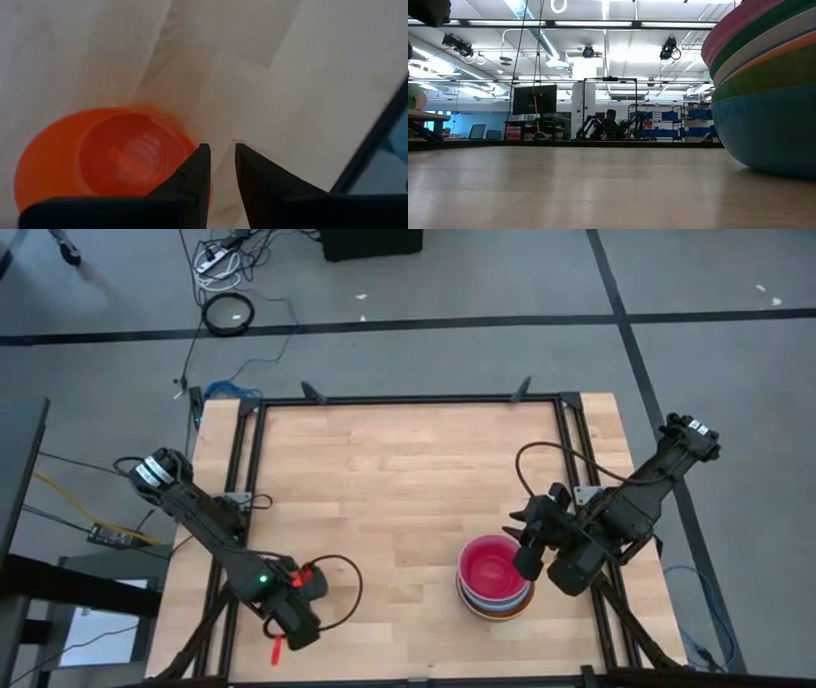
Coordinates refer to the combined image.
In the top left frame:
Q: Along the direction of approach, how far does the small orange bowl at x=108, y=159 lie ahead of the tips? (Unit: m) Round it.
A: Around 0.05 metres.
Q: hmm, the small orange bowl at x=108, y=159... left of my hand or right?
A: Left.
